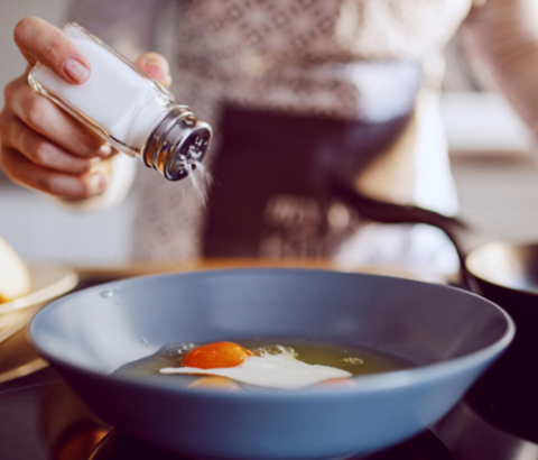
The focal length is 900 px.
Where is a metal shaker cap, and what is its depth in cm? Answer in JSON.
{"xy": [177, 144], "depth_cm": 51.4}
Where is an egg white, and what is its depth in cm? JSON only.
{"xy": [271, 370], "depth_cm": 49.6}
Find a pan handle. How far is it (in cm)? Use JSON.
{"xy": [408, 217], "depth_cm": 68.6}
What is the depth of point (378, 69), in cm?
96.0
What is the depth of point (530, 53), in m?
0.871
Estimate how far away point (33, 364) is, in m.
0.546
